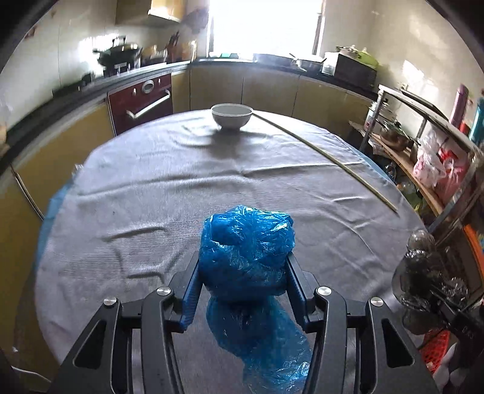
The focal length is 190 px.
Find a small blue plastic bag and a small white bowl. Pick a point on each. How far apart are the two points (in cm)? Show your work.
Small blue plastic bag: pixel (246, 244), depth ≈ 10.0 cm
Small white bowl: pixel (227, 115), depth ≈ 43.8 cm
Offset in the image plane ≈ 26.1 cm
Depth offset = 43.8 − 10.0 = 33.8 cm
Straight-line distance = √(offset in the image plane² + depth offset²) = √(26.1² + 33.8²) = 42.7 cm
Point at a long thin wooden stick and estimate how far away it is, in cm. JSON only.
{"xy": [318, 149], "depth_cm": 45.9}
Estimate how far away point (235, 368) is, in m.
0.138
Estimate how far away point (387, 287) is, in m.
0.202
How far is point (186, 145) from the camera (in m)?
0.414
